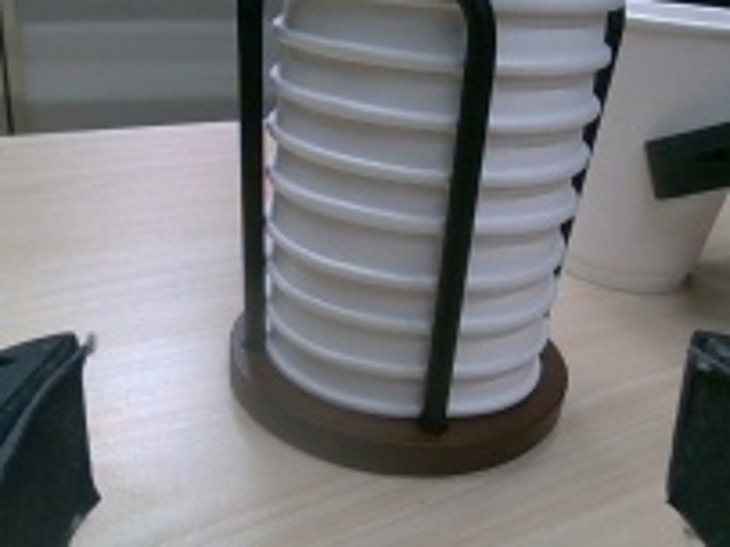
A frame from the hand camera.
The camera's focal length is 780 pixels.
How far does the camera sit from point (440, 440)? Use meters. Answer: 0.209 m.
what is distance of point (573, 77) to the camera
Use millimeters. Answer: 188 mm.
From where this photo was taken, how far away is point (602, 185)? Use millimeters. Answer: 327 mm.
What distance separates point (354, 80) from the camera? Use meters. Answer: 0.185 m.
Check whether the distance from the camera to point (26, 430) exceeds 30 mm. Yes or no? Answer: Yes.
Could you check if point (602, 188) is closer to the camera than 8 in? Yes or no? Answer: No.
